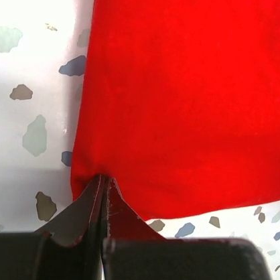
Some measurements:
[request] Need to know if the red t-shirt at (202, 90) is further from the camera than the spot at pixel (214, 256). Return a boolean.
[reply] True
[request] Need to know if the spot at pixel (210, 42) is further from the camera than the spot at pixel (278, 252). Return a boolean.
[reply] False
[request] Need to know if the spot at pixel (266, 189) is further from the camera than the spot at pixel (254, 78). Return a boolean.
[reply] True
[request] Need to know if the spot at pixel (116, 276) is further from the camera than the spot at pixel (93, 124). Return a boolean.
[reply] False
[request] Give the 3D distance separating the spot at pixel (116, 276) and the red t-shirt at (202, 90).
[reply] 144 mm or so.
